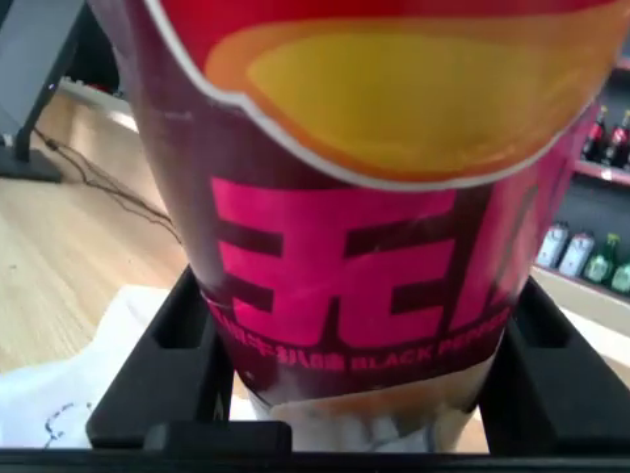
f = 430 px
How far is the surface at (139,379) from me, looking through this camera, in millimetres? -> 73 mm
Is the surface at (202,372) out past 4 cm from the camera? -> yes
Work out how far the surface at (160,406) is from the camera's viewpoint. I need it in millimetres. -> 68 mm
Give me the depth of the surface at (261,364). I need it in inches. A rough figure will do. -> 3 in
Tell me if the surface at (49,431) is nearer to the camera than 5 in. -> no
